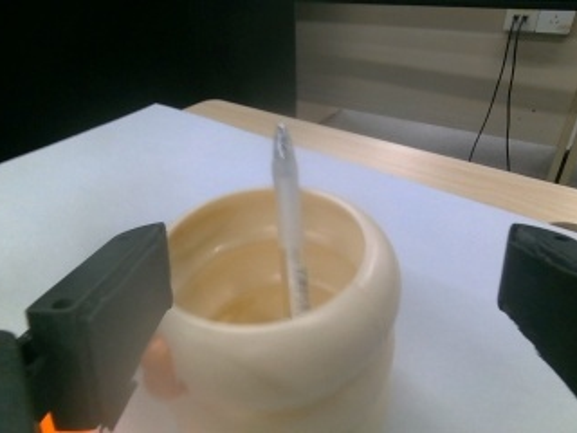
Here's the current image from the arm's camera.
Camera-to-pixel (426, 62) range (cm)? Round it. Answer in JSON.

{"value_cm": 139}

Camera-to-pixel (430, 246) range (cm)? Round it. Answer in JSON.

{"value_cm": 28}

Camera-to-pixel (15, 181) range (cm)? Round it. Answer in JSON.

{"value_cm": 42}

Camera-to-pixel (109, 377) range (cm)? Round it. Answer in JSON.

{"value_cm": 7}

